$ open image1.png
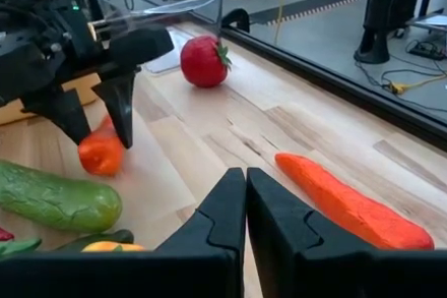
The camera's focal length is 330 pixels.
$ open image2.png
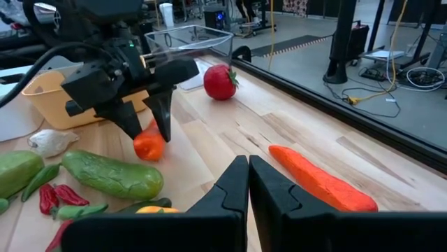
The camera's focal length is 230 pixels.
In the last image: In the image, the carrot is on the right.
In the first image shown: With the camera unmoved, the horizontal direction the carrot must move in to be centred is left.
